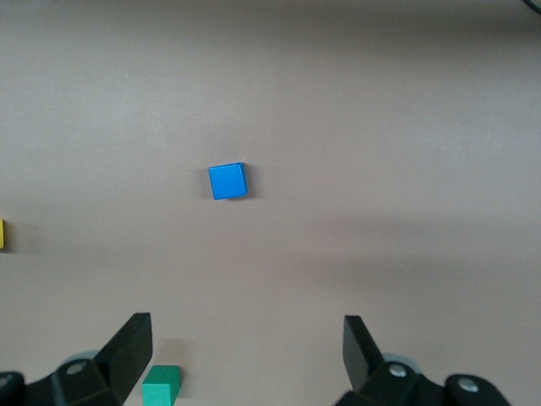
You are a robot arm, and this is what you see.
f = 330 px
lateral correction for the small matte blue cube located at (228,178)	left
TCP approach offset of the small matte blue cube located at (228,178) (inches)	13.3
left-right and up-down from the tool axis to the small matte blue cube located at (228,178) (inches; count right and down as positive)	(-2.0, -2.4)
